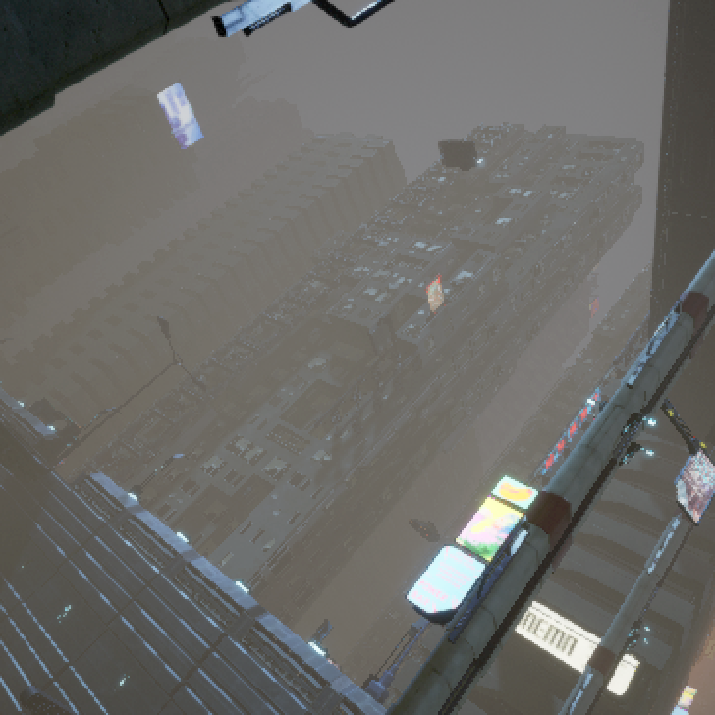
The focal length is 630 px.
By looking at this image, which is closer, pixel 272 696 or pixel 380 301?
pixel 272 696

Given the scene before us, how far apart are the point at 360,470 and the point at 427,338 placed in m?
14.3

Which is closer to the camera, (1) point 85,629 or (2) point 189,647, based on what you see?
(2) point 189,647

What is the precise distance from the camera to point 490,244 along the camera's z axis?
70770 mm

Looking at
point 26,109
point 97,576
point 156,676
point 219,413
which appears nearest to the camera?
point 26,109

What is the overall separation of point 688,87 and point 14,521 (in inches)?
1764

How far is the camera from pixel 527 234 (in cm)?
7313

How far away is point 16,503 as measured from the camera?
40.6m

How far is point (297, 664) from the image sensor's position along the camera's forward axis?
28.3 m

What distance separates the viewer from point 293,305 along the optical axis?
74988 mm

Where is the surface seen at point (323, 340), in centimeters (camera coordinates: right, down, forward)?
(-382, -161, 6863)

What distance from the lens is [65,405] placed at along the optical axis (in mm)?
74341

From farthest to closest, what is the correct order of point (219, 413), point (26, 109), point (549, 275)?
point (549, 275) > point (219, 413) > point (26, 109)

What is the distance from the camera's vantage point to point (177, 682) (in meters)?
28.6

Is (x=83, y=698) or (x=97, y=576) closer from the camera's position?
(x=83, y=698)

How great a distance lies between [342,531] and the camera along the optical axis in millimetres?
56744

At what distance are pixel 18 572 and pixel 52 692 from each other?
9112 mm

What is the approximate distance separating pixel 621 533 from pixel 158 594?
29.0 meters

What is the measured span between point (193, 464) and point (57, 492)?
1953cm

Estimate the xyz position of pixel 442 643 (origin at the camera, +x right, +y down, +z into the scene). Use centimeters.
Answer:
(197, 666, 1434)

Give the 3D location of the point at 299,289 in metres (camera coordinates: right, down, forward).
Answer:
(-6.81, -7.65, 73.33)

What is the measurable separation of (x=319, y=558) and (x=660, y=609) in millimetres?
28365

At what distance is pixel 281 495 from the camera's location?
5385 centimetres
